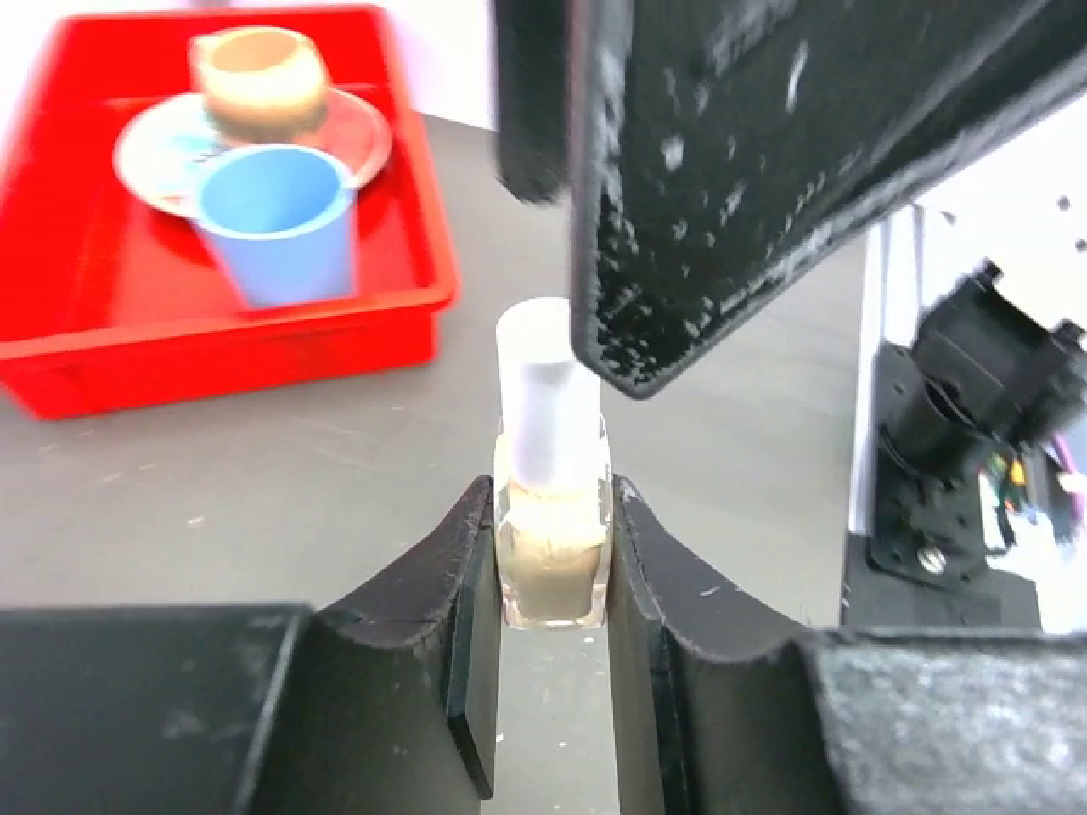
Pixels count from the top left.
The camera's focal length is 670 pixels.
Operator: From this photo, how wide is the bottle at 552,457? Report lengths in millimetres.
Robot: 19 millimetres
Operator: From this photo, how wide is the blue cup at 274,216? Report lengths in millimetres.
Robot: 82 millimetres
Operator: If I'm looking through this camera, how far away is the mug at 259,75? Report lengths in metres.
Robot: 0.509 metres
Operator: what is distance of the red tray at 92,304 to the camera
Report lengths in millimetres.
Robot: 484 millimetres
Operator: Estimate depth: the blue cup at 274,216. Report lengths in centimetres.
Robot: 42.1 centimetres
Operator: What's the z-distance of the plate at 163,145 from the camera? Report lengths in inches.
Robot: 22.7 inches
